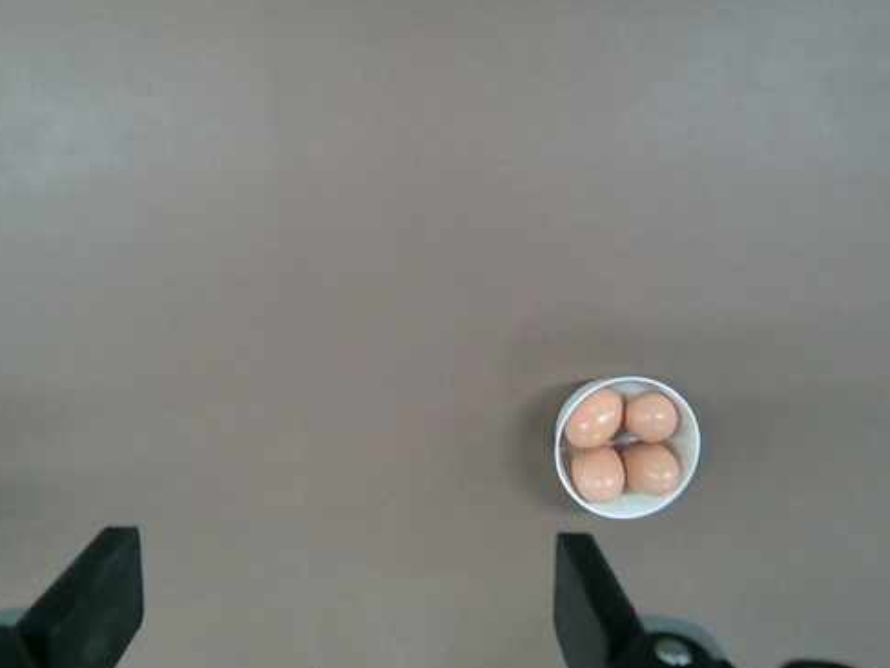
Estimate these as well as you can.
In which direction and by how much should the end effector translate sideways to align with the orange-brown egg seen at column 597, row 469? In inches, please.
right by 6.8 inches
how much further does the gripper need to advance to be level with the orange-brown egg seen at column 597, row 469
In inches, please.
15.2 inches
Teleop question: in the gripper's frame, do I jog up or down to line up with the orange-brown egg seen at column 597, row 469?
down
